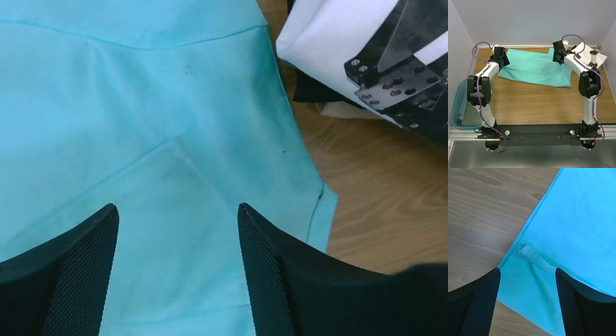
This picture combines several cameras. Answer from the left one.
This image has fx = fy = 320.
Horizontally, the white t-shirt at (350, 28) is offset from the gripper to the right.
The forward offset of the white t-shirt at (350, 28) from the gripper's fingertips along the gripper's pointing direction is 53 millimetres.
